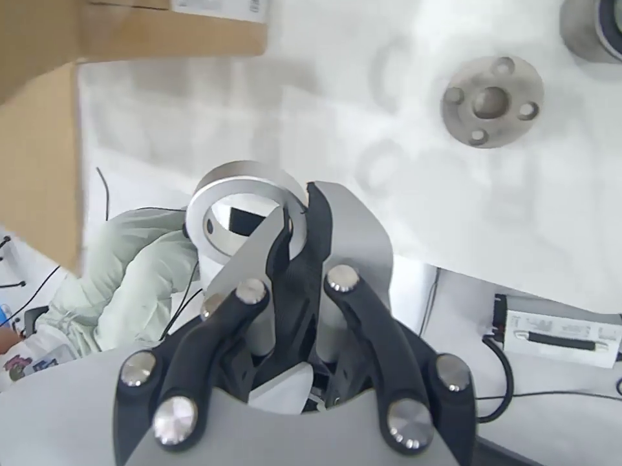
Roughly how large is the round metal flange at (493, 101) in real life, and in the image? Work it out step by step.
True size ~ 5.8 cm
Edges: (441, 104), (543, 99)
Size in pixels = sqrt((543 - 441)**2 + (104 - 99)**2) = 102 px
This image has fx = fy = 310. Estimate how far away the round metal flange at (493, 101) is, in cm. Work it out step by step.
Distance = focal length * true size / size in pixels = 310 * 5.8 / 102 = 17.6 cm
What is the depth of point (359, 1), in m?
0.217
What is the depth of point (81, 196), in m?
0.167
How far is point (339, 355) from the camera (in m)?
0.084
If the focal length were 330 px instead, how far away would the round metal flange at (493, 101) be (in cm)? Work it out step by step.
Distance = focal length * true size / size in pixels = 330 * 5.8 / 102 = 18.8 cm
